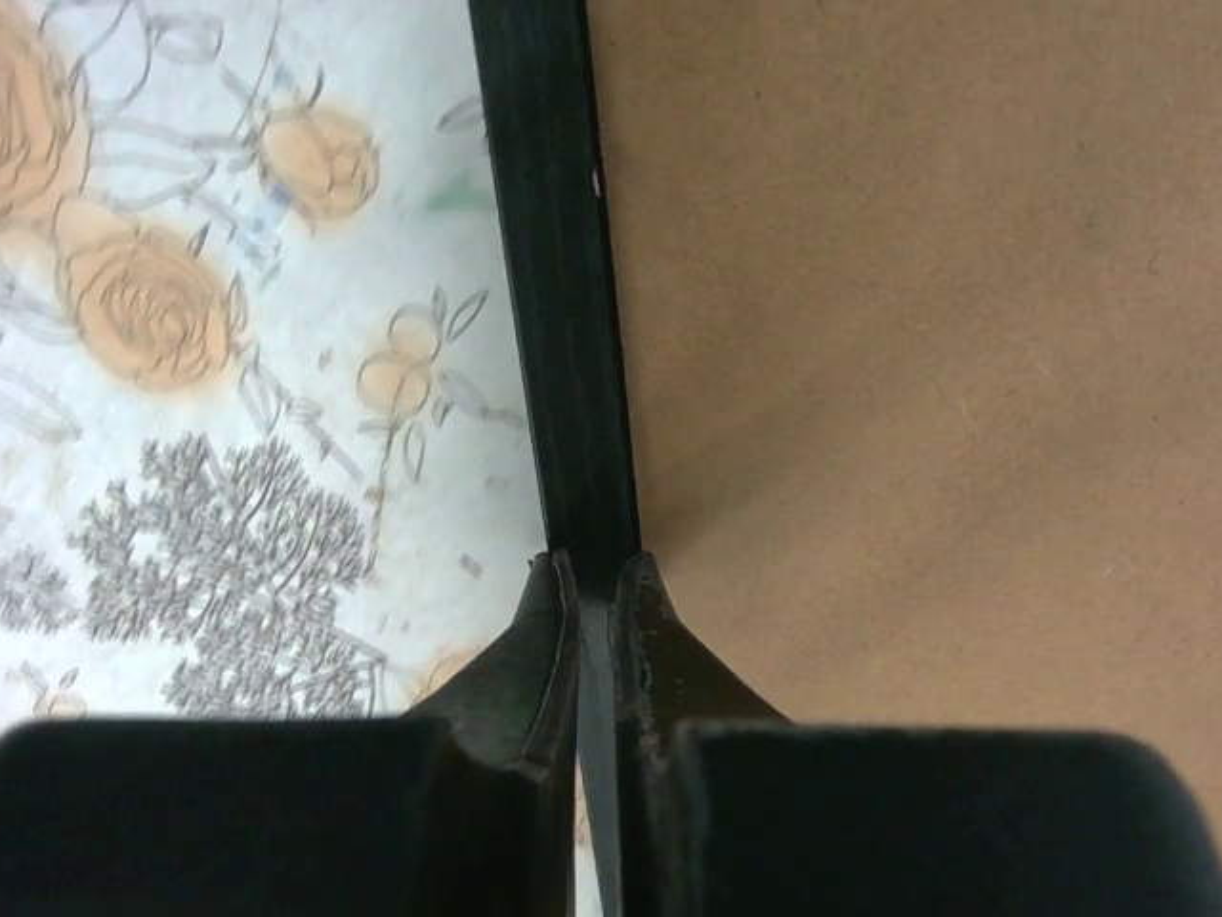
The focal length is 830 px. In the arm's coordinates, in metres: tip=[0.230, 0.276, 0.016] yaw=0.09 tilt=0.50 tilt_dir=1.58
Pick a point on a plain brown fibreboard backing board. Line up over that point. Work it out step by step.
Plain brown fibreboard backing board: at (1009, 228)
Where the gripper would land: (597, 542)
Error right in the picture ≈ 0.069 m
Error up in the picture ≈ 0.058 m
Picture right, in the arm's axes = (cos(yaw), sin(yaw)) = (cos(0.09), sin(0.09)) = (0.996, 0.090)
Picture up, in the arm's axes = (-sin(yaw), cos(yaw)) = (-0.090, 0.996)
Move = error right × picture right + error up × picture up = 0.069 × (0.996, 0.090) + 0.058 × (-0.090, 0.996) = (0.064, 0.064) m
Goal = tip + move = (0.230, 0.276) + (0.064, 0.064) = (0.294, 0.340) m
Length of the move = √(0.064² + 0.064²) = 0.091 m
Lined up before the move (within 0.02 m)? 0.091 ≥ 0.02, so no
